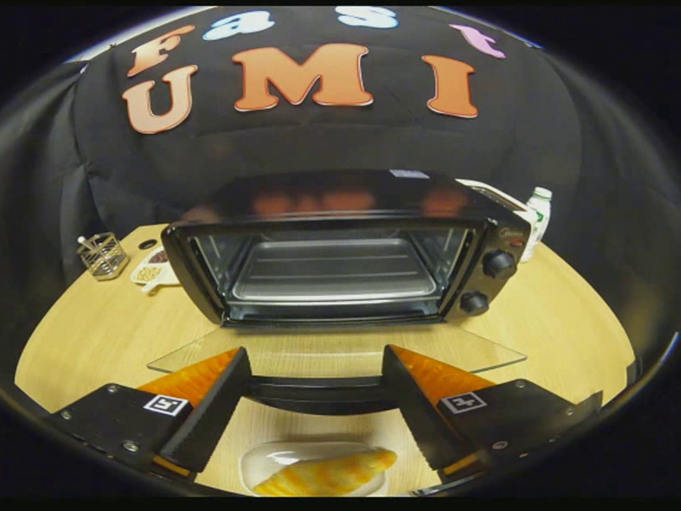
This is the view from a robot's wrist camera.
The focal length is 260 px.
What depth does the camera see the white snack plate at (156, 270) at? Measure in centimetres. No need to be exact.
Seen from the camera, the white snack plate at (156, 270) lies at a depth of 45 centimetres.
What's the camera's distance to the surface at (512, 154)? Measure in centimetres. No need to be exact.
From the lens, the surface at (512, 154) is about 70 centimetres away.
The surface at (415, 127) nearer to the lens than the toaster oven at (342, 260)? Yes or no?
no
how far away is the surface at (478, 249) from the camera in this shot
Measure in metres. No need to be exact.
In camera coordinates, the surface at (478, 249) has a depth of 0.24 metres.
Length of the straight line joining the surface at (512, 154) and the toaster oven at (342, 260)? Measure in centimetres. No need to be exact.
Measured in 3D, the distance from the surface at (512, 154) to the toaster oven at (342, 260) is 80 centimetres.
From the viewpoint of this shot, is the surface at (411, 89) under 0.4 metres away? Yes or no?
no
